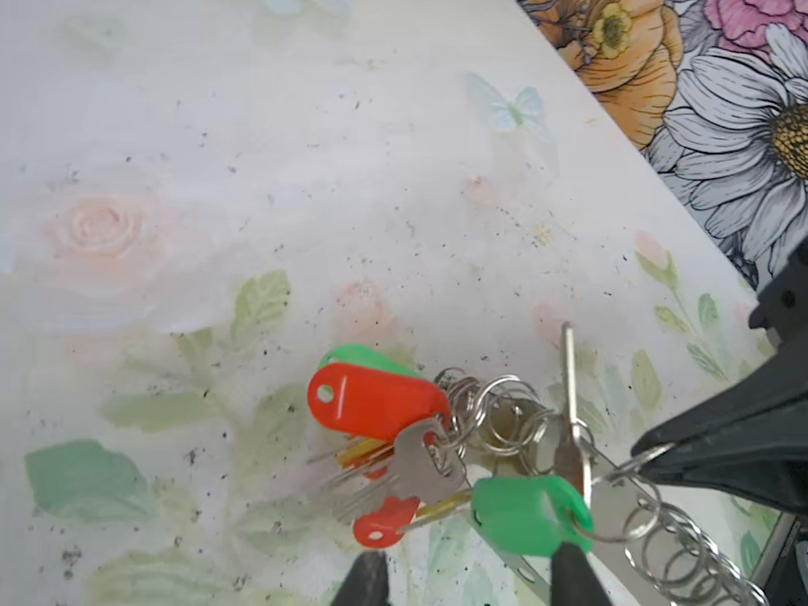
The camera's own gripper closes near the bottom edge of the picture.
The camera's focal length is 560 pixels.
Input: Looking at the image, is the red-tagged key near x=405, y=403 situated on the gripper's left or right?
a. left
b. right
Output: a
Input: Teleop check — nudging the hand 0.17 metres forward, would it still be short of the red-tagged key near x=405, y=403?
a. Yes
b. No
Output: b
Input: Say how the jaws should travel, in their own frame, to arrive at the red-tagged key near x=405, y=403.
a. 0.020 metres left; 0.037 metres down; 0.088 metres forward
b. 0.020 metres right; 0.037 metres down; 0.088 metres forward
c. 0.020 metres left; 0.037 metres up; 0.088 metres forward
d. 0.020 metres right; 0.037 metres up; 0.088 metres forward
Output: a
